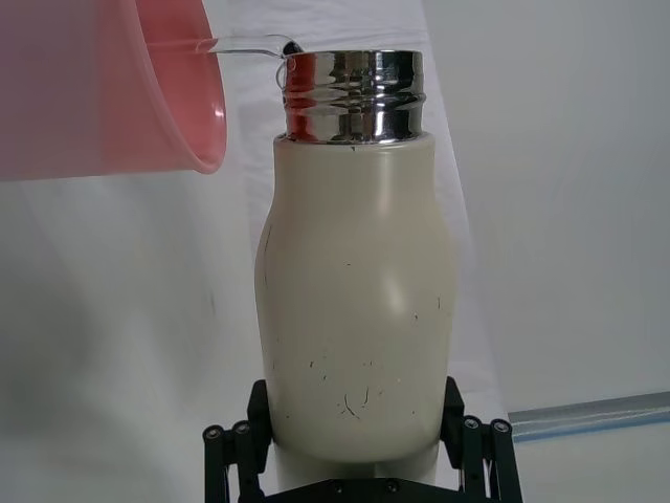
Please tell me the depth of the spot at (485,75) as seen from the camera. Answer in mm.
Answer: 684 mm
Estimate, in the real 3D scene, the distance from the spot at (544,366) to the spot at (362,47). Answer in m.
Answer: 0.622 m
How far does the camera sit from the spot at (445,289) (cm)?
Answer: 13.4 cm
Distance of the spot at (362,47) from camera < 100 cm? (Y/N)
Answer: Y
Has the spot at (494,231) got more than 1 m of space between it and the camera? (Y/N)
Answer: N
